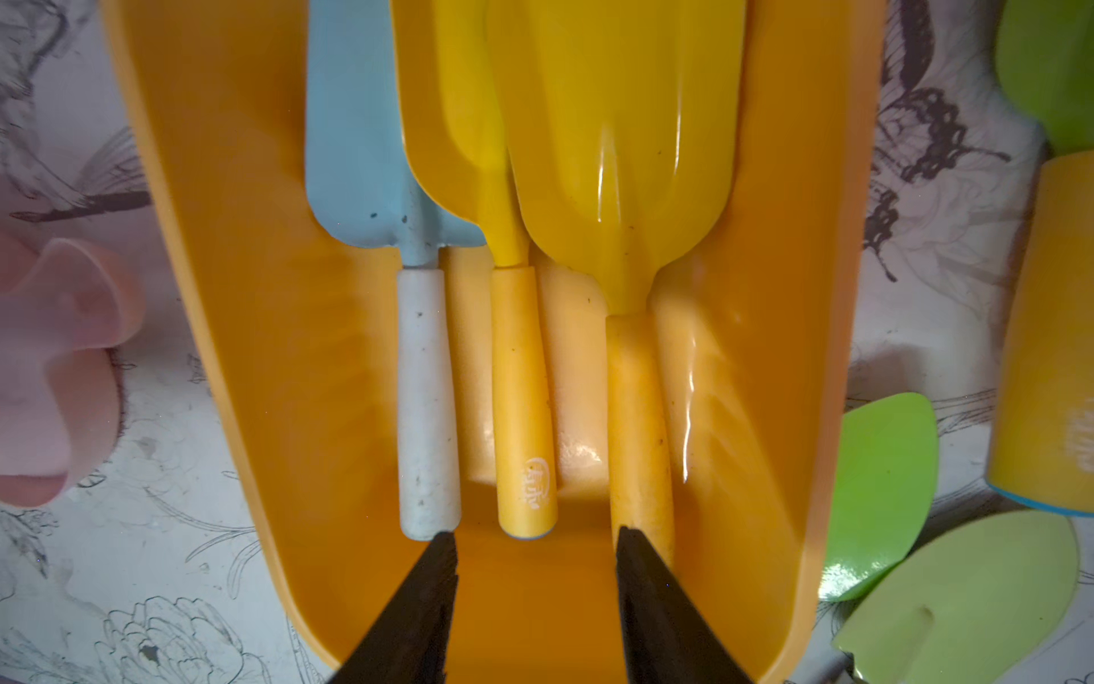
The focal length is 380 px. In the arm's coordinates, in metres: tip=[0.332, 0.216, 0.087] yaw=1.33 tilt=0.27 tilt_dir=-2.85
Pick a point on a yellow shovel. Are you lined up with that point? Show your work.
Yellow shovel: at (617, 77)
Spot straight below the gripper: (563, 419)
Offset right in the picture: about 0.014 m
Offset up in the picture: about 0.111 m
Picture right, in the arm's axes = (cos(yaw), sin(yaw)) = (cos(1.33), sin(1.33)) = (0.238, 0.971)
Picture up, in the arm's axes = (-sin(yaw), cos(yaw)) = (-0.971, 0.238)
Move = offset right * picture right + offset up * picture up = 0.014 * (0.238, 0.971) + 0.111 * (-0.971, 0.238) = (-0.104, 0.040) m
Target = tip + move = (0.332, 0.216) + (-0.104, 0.040) = (0.228, 0.256) m
Distance to move = sqrt((-0.104)^2 + 0.040^2) = 0.111 m
Lined up (within 0.02 m)? 0.111 >= 0.02, so no
